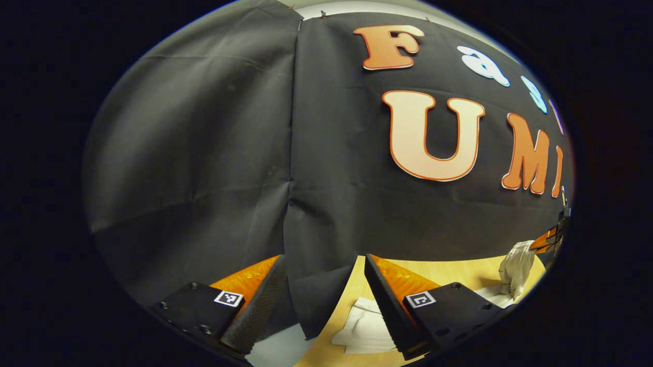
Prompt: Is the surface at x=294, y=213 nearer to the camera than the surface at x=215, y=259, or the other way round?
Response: the surface at x=215, y=259

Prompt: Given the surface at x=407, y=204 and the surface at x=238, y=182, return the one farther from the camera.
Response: the surface at x=407, y=204

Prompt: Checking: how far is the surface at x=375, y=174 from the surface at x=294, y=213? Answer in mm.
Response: 301 millimeters

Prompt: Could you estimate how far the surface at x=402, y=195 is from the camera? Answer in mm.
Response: 494 millimeters

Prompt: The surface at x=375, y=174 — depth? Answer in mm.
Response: 512 millimeters

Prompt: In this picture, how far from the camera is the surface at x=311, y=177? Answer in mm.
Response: 497 millimeters

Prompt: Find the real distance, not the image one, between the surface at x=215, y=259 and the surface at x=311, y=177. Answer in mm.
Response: 394 millimeters

